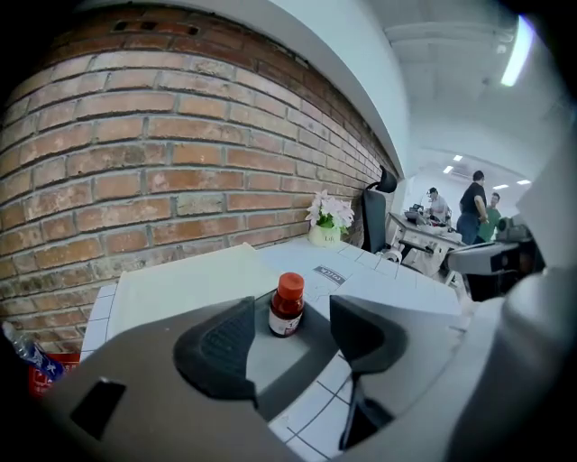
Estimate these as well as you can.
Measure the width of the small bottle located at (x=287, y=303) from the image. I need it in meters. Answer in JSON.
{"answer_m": 0.039}
